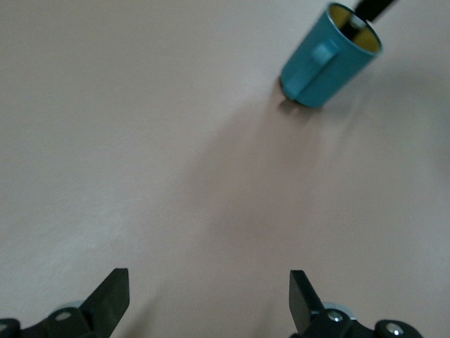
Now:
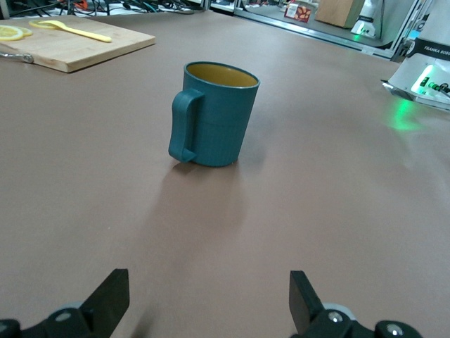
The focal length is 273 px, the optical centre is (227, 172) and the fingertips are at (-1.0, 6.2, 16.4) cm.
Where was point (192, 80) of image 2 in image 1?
[332, 29]
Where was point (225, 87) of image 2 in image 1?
[356, 48]
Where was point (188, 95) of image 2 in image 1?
[328, 48]
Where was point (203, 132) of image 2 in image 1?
[319, 80]
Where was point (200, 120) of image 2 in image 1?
[324, 71]
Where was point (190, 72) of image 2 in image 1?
[332, 18]
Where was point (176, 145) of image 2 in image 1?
[295, 87]
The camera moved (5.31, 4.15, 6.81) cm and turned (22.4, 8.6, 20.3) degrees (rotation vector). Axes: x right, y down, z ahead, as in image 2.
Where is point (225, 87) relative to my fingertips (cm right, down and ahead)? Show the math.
Same point in image 1: (356, 48)
Lens distortion: small
Without the rotation = (356, 48) rotated by (-22.4, -8.6, -20.3) degrees = (273, 139)
Parallax in y = 139 - 87 = 52 px
Pixels from centre = 139 - 172 = -33 px
Depth = (focal length * move down - pixels from centre * move ahead) / parallax = (273 * 4.15 - (-33) * 6.81) / 52 = (1132.95 - (-224.73)) / 52 = 1357.68 / 52 = 26.1 cm
Right of the camera = (x - centre x) * depth / focal length = (225 - 227) * 26.1 / 273 = -0.2 cm
Down from the camera = (y - centre y) * depth / focal length = (87 - 172) * 26.1 / 273 = -8.1 cm
Offset = (right, down, depth) - fingertips = (-0.2, -8.1, 26.1) - (-1.0, 6.2, 16.4) = (0.8, -14.3, 9.7) cm
Between the fingers? no
